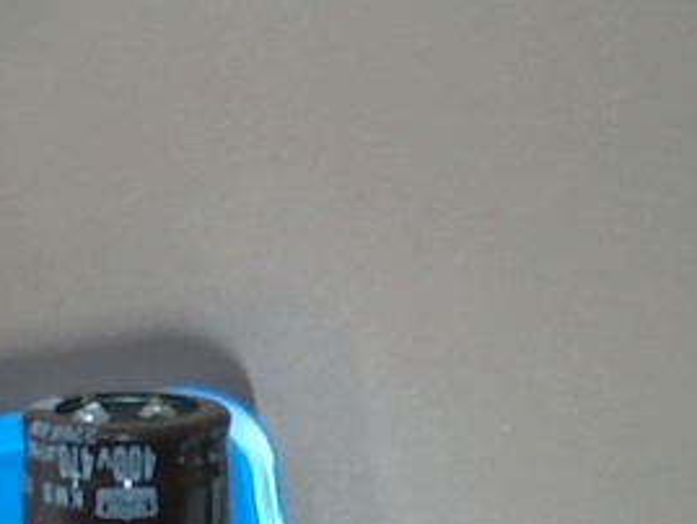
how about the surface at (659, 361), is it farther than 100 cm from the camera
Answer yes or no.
No.
